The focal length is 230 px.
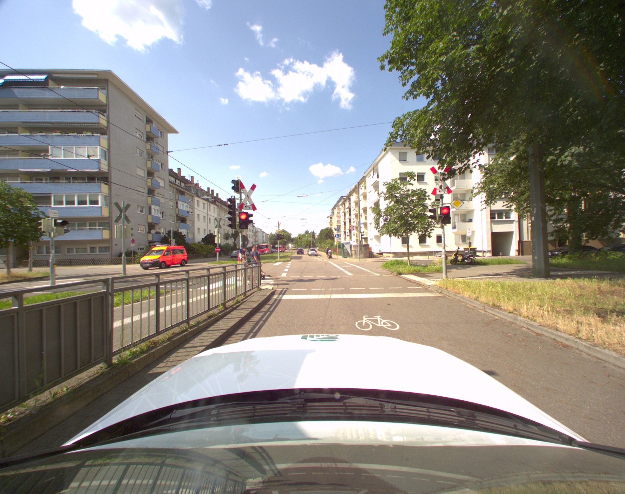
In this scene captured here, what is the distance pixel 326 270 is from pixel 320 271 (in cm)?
76

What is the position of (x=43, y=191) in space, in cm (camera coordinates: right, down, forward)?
(-3146, -613, 2690)

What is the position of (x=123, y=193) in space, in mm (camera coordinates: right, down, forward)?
(-25195, -6675, 30453)

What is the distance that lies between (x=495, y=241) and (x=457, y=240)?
4.55m

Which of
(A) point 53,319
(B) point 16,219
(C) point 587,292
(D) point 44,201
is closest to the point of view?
(A) point 53,319

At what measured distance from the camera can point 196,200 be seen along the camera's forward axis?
54.2 metres

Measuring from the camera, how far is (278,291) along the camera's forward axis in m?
8.05

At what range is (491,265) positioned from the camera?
15.5 meters

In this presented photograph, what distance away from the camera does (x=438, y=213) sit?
103 ft

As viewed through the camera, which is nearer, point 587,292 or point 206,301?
point 206,301

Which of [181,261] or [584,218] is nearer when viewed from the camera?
[584,218]

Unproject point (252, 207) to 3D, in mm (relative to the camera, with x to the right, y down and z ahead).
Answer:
(-2908, -1702, 10528)

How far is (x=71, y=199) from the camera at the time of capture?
27.2 meters

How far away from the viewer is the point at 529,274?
9601 mm

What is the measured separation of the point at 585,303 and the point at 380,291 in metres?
4.54

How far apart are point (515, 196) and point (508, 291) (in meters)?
12.7

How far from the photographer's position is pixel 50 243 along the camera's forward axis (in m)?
28.2

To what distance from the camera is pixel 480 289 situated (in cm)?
627

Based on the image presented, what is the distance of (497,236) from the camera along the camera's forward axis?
31.6 metres

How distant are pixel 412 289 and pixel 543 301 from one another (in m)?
3.31

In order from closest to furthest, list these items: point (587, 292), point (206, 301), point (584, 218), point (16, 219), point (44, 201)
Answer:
point (206, 301)
point (587, 292)
point (584, 218)
point (16, 219)
point (44, 201)

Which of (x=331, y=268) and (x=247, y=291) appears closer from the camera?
(x=247, y=291)

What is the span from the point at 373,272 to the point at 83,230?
33355 millimetres
